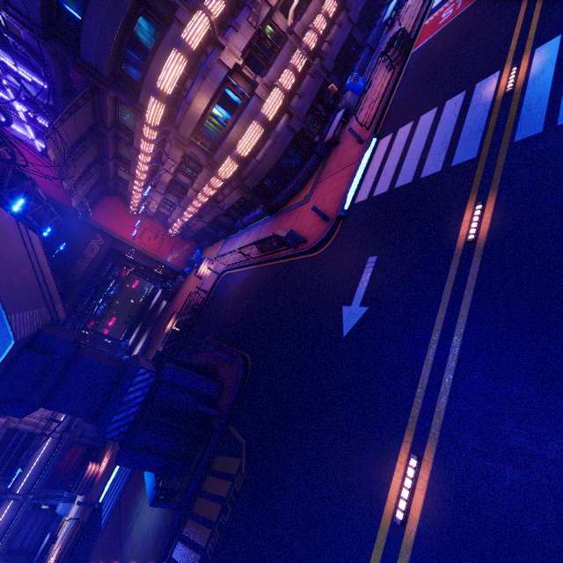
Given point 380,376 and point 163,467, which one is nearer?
point 380,376

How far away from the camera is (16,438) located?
23.3 metres

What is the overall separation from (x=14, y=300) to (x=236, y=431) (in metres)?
8.68

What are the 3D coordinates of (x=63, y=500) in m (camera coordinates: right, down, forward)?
(-18.24, 18.31, 23.58)

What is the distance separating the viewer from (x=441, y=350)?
6.18 metres

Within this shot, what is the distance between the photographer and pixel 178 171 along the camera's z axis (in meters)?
21.7

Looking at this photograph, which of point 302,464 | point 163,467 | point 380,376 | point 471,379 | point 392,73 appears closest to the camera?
point 471,379

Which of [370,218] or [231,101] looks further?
[231,101]

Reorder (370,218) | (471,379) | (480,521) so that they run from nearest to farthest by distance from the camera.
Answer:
(480,521), (471,379), (370,218)

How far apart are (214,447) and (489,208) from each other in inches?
485

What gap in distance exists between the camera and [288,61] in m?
16.7

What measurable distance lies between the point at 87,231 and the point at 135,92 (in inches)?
906

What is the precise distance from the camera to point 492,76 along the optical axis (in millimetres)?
9367

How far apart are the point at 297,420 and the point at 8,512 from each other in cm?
2906

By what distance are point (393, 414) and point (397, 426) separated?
25 centimetres

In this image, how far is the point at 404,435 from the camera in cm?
590

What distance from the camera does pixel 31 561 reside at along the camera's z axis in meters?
23.0

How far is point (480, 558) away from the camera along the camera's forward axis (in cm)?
419

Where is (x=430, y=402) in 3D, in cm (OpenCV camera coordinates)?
(308, 250, 582)

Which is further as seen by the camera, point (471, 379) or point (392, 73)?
point (392, 73)

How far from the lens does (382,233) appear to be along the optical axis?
980cm

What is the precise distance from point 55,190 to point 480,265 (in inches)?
1497

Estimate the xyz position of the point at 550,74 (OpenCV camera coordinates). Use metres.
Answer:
(7.23, -5.57, 7.57)
